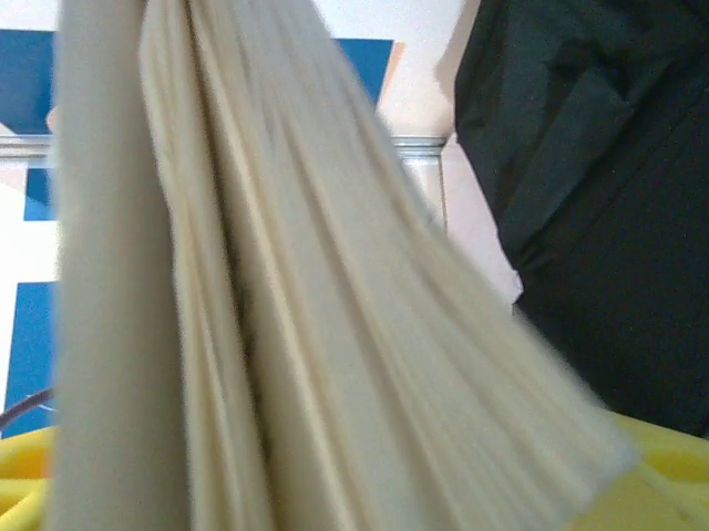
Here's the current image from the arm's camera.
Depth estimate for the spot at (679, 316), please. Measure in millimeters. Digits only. 271
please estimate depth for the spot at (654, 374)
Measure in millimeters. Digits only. 289
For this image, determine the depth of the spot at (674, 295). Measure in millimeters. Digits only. 273
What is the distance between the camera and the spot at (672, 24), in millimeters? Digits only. 233
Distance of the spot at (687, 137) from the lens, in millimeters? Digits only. 251
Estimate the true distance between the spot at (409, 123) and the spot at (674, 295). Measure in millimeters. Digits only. 555
